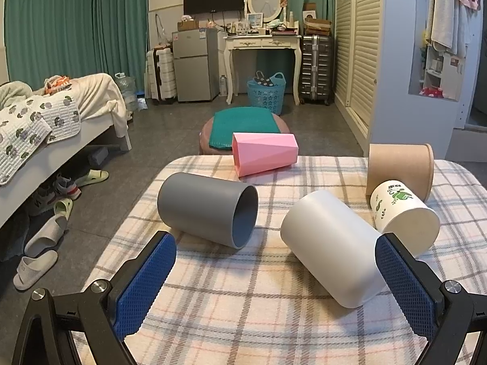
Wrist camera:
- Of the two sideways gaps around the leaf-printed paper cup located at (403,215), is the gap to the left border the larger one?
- Yes
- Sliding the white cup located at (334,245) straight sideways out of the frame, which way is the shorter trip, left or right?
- Right
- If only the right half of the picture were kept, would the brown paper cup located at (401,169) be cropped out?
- No
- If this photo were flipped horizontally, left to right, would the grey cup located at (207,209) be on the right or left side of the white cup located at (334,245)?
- Right
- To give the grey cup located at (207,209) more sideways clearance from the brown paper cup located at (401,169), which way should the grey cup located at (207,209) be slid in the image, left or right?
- Left
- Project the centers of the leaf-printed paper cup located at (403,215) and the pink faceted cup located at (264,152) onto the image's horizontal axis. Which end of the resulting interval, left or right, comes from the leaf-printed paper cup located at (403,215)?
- Right
